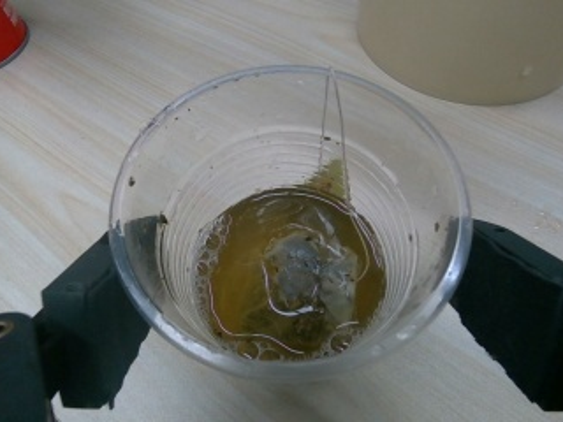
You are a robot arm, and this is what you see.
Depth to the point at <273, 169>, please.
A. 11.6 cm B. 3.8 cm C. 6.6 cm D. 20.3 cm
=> A.
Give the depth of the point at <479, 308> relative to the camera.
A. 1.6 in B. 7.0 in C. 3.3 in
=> C.
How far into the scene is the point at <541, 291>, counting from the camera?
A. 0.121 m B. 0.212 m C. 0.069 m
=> C.
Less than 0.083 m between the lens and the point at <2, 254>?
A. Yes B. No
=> B.
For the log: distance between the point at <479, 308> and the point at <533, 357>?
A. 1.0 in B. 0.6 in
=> B.
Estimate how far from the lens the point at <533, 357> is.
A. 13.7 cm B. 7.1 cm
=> B.
